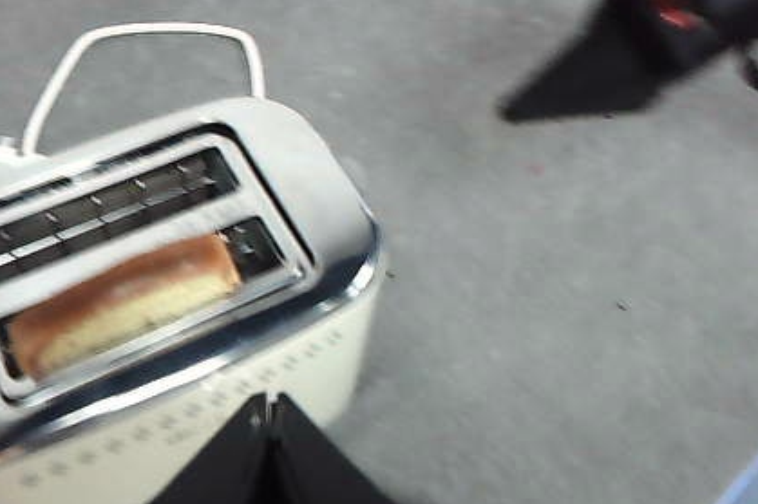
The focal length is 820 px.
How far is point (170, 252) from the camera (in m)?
0.40
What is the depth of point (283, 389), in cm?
42.3
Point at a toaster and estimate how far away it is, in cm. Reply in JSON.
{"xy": [56, 456], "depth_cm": 36.6}
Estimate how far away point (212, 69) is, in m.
0.71
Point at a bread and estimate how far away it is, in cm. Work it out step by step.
Position in the image: (165, 284)
Edge pixels: (12, 350), (229, 255)
Span in the image = sqrt((229 - 12)^2 + (350 - 255)^2) = 237 px
Real span ≈ 10.8 cm
Distance from the camera = focal length * real span / span in the image = 820 * 10.8 / 237 = 37.4 cm
